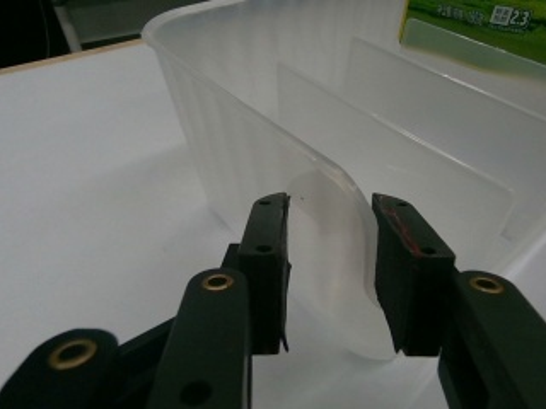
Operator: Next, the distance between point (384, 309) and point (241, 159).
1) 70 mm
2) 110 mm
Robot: 1) 70 mm
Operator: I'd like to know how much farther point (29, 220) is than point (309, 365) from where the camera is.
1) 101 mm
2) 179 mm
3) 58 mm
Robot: 3) 58 mm
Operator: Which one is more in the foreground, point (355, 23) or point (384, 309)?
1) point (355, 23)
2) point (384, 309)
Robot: 2) point (384, 309)
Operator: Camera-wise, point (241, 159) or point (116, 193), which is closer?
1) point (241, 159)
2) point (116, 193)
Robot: 1) point (241, 159)
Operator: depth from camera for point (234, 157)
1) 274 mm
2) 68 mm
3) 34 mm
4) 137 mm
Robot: 4) 137 mm
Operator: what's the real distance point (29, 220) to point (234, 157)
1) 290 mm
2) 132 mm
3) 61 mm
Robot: 2) 132 mm
